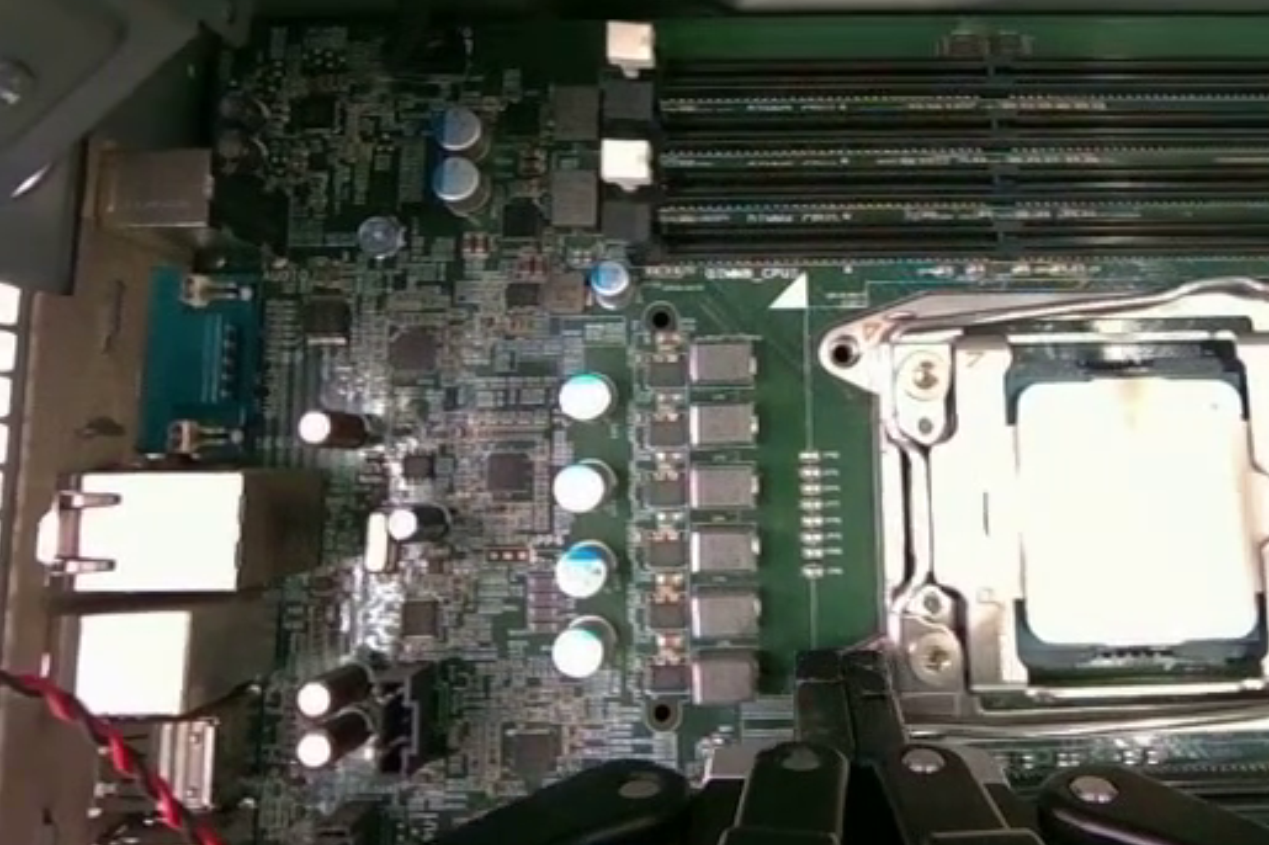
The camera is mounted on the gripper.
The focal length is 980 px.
[INFO] the dull silver square cpu located at (1137, 503) width: 3.9 centimeters.
[INFO] distance from camera to the dull silver square cpu located at (1137, 503): 16.1 centimeters.
